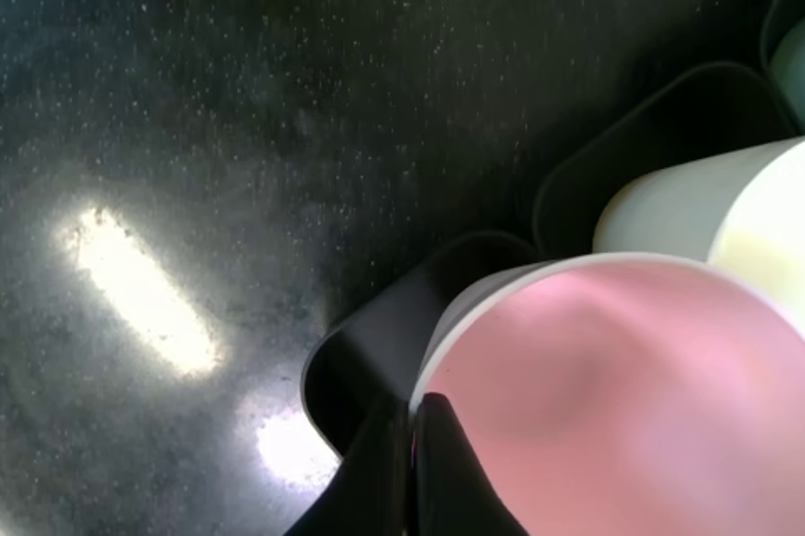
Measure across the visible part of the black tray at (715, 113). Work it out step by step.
True size ~ 9.8 cm
Opposite edges: (533, 221), (770, 87)
Size in the image = sqrt((770 - 533)**2 + (221 - 87)**2) = 272 px
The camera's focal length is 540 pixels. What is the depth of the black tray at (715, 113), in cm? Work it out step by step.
Depth = focal length * true size / size in the image = 540 * 9.8 / 272 = 19.5 cm
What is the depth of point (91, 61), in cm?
19.0
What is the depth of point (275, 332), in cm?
20.7
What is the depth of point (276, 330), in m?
0.207
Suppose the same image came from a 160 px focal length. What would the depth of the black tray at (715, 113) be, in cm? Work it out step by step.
Depth = focal length * true size / size in the image = 160 * 9.8 / 272 = 5.8 cm
